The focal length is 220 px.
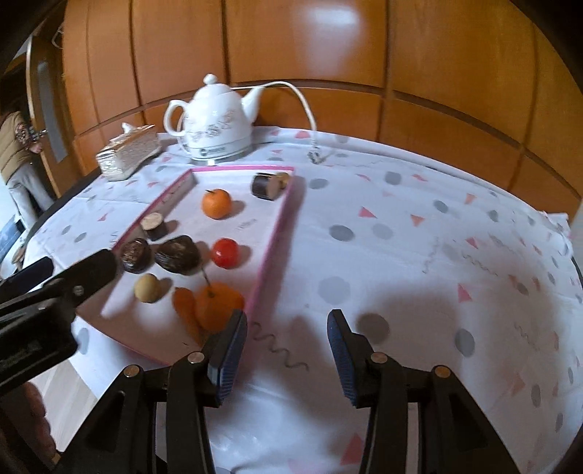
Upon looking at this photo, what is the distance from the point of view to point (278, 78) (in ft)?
1.321

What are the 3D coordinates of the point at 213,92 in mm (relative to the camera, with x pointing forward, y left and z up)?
(349, 149, 328)

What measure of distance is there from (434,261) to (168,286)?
30.4 cm

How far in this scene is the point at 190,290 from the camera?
204 millimetres

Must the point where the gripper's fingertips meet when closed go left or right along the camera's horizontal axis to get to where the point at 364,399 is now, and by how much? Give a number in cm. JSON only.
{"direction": "right", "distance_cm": 2.6}

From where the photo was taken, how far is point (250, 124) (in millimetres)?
424

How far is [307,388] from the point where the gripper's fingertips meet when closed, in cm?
6.4

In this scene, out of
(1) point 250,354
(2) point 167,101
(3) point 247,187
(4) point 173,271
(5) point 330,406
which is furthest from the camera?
(2) point 167,101

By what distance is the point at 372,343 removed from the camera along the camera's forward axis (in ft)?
0.542

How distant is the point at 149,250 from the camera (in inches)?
9.01

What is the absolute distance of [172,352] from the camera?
15.8cm

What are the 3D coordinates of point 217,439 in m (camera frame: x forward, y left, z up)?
(0.112, 0.049, -0.131)

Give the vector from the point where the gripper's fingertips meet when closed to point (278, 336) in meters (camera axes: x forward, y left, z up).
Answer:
(0.043, 0.008, -0.030)

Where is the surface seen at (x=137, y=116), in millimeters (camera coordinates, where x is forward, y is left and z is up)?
(569, 548, 503)

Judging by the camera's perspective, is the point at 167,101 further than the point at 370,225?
Yes

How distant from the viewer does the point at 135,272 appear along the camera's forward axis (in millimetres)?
215

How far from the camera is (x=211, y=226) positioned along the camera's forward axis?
0.894ft

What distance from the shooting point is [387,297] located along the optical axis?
0.197 m

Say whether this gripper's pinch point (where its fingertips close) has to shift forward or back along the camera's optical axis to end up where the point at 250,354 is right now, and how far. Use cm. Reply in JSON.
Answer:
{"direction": "forward", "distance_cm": 3.2}

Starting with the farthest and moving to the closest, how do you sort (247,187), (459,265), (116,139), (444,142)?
(116,139), (444,142), (247,187), (459,265)

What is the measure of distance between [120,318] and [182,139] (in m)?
0.491

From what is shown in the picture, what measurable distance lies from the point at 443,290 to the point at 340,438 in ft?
0.602

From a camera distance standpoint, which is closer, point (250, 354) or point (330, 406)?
point (330, 406)

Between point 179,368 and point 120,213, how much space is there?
1.285 ft

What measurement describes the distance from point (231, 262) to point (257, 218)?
0.284ft

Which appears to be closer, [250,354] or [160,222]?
[250,354]

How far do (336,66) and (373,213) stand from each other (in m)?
0.349
